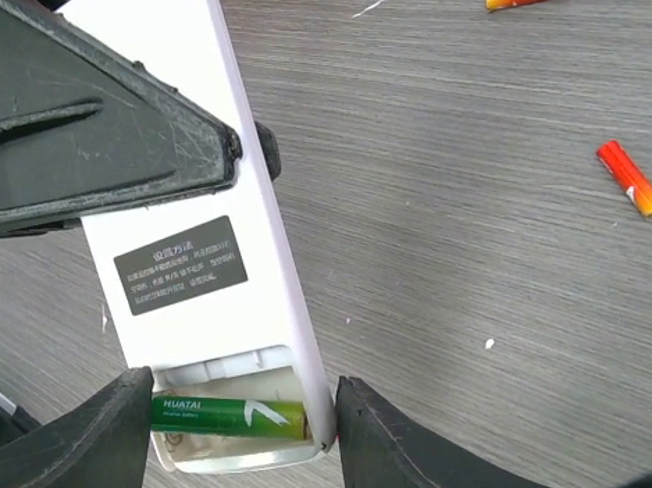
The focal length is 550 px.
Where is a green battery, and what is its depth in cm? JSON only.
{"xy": [249, 419], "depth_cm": 14.0}
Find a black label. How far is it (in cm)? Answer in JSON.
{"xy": [193, 263], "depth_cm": 14.0}
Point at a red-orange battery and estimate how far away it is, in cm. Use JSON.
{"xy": [630, 177], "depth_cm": 26.1}
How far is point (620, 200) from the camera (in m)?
0.27
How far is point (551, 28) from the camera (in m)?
0.30
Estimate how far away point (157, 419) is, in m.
0.15
